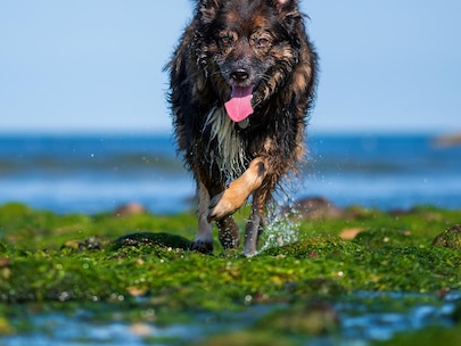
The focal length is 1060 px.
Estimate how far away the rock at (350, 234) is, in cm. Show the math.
Opposite edges: (338, 232), (362, 230)
Actual size ≈ 35.7 cm
Size in pixels = √((362 - 338)² + (232 - 230)²) = 24 px
Depth = focal length · actual size / size in pixels = 1060 · 35.7 / 24 = 1576.8 cm
